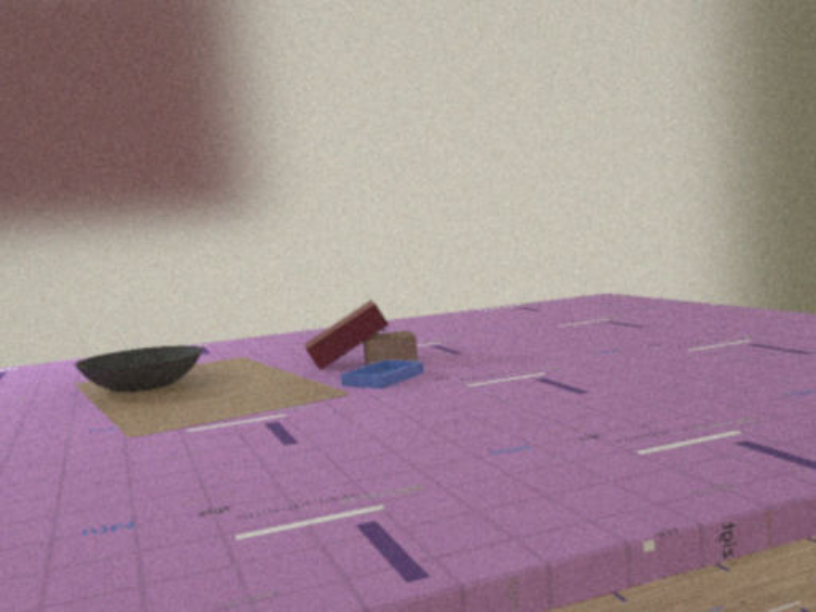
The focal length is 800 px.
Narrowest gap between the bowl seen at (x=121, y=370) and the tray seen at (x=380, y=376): 22 centimetres
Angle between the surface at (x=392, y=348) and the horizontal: 89 deg
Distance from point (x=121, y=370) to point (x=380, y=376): 33 centimetres
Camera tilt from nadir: 84 deg
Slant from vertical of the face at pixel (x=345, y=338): 0 deg
